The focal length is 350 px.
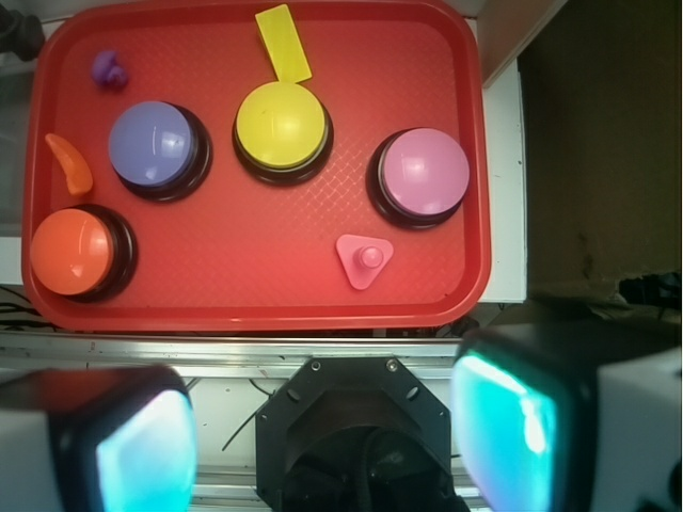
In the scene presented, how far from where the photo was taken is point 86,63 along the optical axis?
0.302 m

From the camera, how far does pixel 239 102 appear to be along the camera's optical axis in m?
0.301

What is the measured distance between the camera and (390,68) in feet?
1.001

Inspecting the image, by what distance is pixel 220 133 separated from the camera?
0.298 m

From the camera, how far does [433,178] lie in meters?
0.270

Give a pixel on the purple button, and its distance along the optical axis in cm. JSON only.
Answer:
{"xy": [157, 146], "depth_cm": 26.4}

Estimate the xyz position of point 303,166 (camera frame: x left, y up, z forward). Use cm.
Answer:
(1.6, 7.4, 27.7)

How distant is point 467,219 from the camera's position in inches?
11.63

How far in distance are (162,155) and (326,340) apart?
0.193 meters

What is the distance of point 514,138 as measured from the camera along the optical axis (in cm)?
30.7

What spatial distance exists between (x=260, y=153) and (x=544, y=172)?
23.4 cm

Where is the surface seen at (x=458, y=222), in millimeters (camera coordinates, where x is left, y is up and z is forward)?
(-114, 33, 298)

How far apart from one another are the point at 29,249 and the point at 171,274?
12.3 centimetres

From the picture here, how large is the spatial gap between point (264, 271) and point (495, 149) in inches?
9.02

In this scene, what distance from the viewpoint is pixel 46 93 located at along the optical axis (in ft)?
0.955
